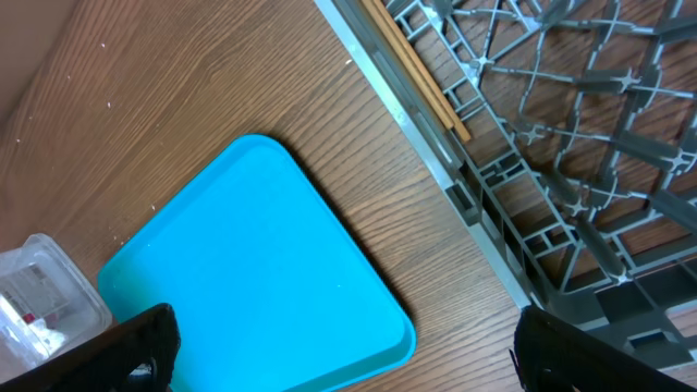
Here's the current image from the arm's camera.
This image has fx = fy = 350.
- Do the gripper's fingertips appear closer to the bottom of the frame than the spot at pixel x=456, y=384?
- No
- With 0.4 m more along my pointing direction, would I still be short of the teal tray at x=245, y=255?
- No
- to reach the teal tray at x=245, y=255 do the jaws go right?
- No
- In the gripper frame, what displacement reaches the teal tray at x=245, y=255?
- Left 0.125 m, then down 0.176 m, then forward 0.290 m
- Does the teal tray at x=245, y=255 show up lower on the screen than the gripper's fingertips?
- No
